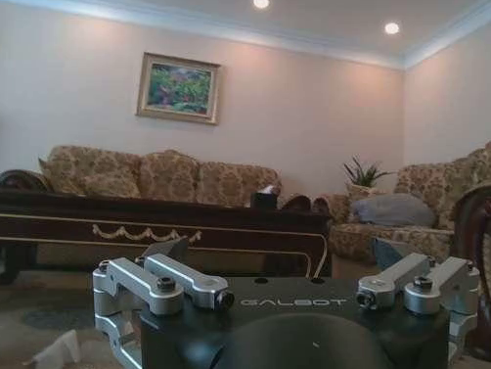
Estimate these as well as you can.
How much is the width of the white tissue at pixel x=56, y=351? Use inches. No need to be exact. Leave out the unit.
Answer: 3
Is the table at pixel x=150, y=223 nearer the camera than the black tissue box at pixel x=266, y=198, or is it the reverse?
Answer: table
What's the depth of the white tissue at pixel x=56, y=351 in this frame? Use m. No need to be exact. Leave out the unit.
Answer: 1.10
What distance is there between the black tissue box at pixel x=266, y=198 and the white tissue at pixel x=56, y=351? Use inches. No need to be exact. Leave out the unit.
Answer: 46
